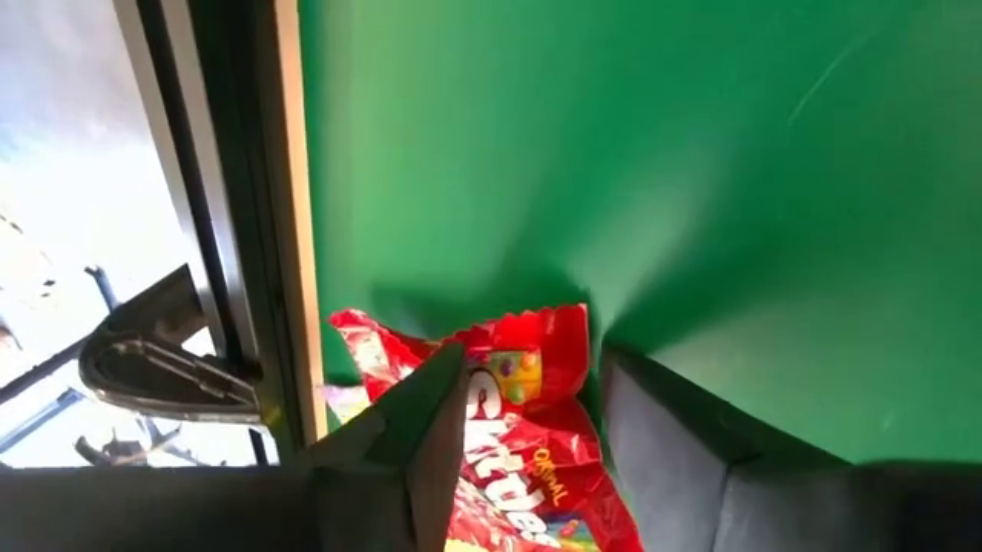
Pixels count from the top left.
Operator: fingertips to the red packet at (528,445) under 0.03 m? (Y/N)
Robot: Y
